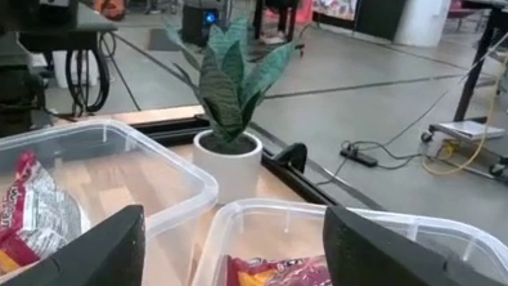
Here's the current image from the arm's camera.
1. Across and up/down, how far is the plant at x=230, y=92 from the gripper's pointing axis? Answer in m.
right: 0.029 meters, down: 0.056 meters
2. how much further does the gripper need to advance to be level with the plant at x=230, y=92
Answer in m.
approximately 0.420 meters
